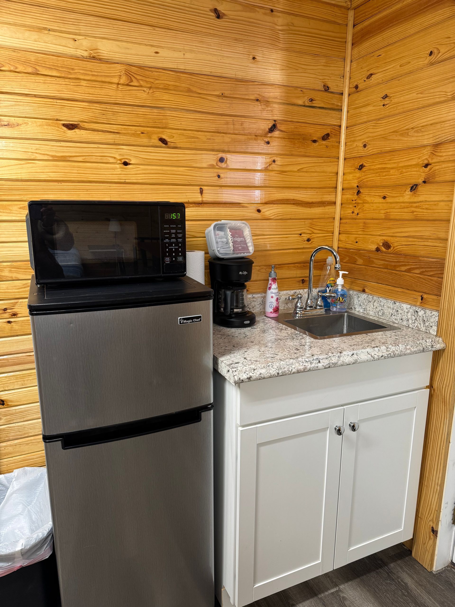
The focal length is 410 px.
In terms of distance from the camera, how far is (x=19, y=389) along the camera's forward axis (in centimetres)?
157

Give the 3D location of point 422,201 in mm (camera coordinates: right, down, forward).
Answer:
(766, -400, 1612)

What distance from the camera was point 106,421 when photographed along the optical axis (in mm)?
1153

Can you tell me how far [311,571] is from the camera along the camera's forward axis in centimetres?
150

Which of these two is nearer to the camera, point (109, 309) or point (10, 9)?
point (109, 309)

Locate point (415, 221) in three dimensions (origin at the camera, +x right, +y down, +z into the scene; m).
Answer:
(0.76, -0.33, 1.65)

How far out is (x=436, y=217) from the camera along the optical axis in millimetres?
1563

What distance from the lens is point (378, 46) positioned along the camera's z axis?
1.77 meters

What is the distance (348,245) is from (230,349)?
38.3 inches

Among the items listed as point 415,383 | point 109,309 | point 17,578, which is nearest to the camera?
point 109,309

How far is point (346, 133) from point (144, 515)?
1.84m

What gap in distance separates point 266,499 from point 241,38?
1787 millimetres

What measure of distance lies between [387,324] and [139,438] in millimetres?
1145

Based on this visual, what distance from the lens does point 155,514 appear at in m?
1.28

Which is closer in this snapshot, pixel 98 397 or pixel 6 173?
pixel 98 397

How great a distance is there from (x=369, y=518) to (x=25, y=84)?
6.61 feet

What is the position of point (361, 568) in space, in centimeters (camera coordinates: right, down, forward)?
(55, 109, 169)

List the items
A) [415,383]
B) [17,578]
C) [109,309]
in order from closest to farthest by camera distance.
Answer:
[109,309], [17,578], [415,383]

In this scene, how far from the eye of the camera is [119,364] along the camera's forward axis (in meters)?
1.13

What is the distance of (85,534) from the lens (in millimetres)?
1194

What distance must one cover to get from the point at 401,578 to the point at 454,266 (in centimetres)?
124

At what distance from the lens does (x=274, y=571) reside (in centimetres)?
143

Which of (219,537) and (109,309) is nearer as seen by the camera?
(109,309)
